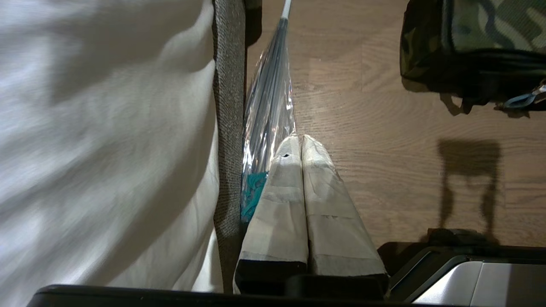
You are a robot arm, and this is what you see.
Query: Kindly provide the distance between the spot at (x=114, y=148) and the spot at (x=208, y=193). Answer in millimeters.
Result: 136 millimeters
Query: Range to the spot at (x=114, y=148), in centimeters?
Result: 11.6 centimeters
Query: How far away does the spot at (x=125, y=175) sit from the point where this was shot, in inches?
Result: 4.8 inches
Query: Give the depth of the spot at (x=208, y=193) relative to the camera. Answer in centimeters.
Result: 24.7 centimeters
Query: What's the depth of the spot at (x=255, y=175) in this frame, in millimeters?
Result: 523 millimeters
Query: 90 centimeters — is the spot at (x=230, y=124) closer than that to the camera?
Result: yep
